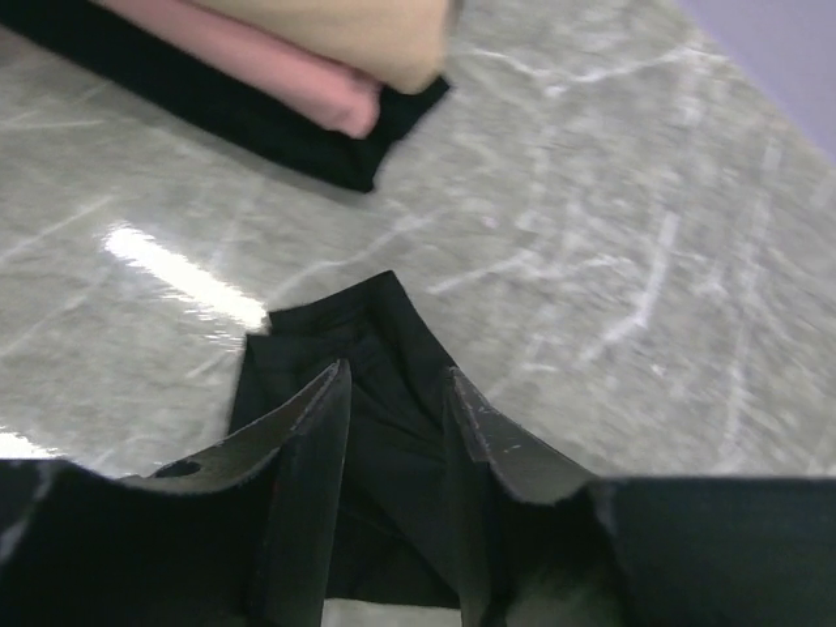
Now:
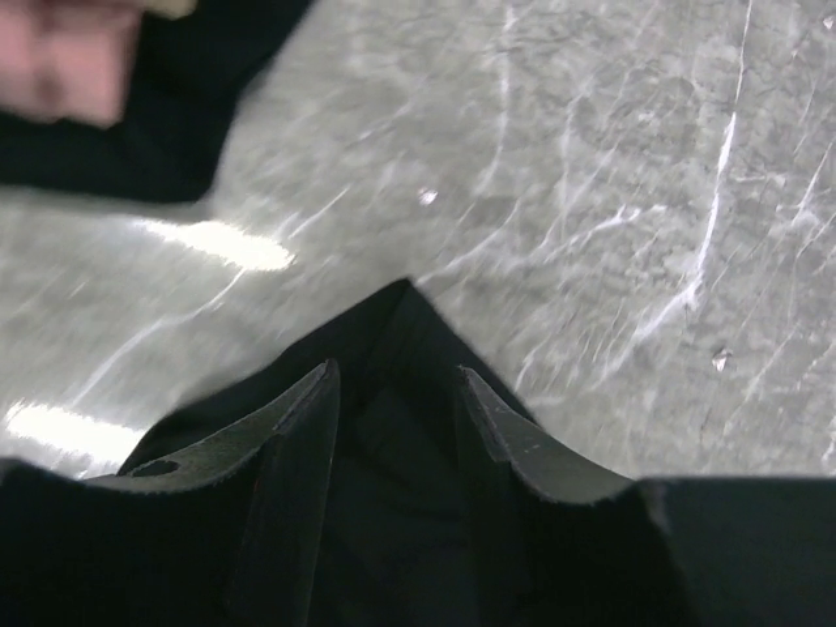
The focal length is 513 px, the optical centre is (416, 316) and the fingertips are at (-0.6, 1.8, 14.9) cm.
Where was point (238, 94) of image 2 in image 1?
[392, 141]
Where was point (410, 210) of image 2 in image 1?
[479, 228]
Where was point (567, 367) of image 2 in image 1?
[561, 348]
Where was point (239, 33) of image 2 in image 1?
[409, 108]
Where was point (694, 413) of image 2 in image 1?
[639, 399]
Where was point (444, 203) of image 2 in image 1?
[499, 228]
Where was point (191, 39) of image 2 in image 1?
[391, 105]
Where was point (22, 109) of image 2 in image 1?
[322, 122]
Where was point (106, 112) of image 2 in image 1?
[357, 132]
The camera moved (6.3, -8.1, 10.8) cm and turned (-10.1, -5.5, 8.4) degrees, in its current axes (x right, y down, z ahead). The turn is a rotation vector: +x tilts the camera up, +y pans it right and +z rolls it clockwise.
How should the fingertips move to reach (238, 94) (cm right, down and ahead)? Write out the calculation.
In image 1: (392, 141)
Lens distortion: small
Without the rotation = (392, 141) rotated by (10.1, 5.5, -8.4) degrees = (407, 36)
Shift in x = 407 - 238 = 169 px
Pixels from centre = 407 - 416 = -9 px
Depth = (focal length * move right - pixels from centre * move ahead) / shift = (513 * 6.3 - (-9) * 10.8) / 169 = (3231.9 - (-97.2)) / 169 = 3329.1 / 169 = 19.7 cm
Right of the camera = (x - centre x) * depth / focal length = (238 - 416) * 19.7 / 513 = -6.8 cm
Down from the camera = (y - centre y) * depth / focal length = (94 - 316) * 19.7 / 513 = -8.5 cm
From the fingertips = (right, down, depth) - fingertips = (-6.8, -8.5, 19.7) - (-0.6, 1.8, 14.9) = (-6.2, -10.3, 4.8) cm
Between the fingers? no
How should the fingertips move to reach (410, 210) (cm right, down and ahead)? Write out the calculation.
In image 1: (479, 228)
Lens distortion: small
Without the rotation = (479, 228) rotated by (10.1, 5.5, -8.4) degrees = (513, 116)
Shift in x = 513 - 410 = 103 px
Pixels from centre = 513 - 416 = 97 px
Depth = (focal length * move right - pixels from centre * move ahead) / shift = (513 * 6.3 - 97 * 10.8) / 103 = (3231.9 - 1047.6) / 103 = 2184.3 / 103 = 21.2 cm
Right of the camera = (x - centre x) * depth / focal length = (410 - 416) * 21.2 / 513 = -0.2 cm
Down from the camera = (y - centre y) * depth / focal length = (210 - 316) * 21.2 / 513 = -4.4 cm
From the fingertips = (right, down, depth) - fingertips = (-0.2, -4.4, 21.2) - (-0.6, 1.8, 14.9) = (0.4, -6.2, 6.3) cm
Between the fingers? no
